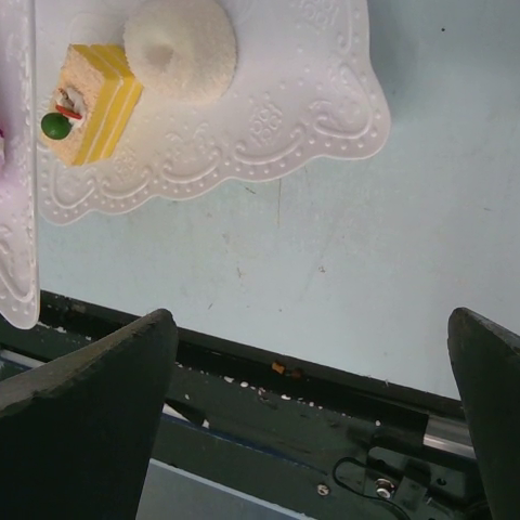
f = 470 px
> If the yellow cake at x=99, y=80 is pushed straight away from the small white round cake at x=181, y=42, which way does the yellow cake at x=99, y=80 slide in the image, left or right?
left
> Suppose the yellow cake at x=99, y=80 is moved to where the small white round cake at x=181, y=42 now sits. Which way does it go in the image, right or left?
right
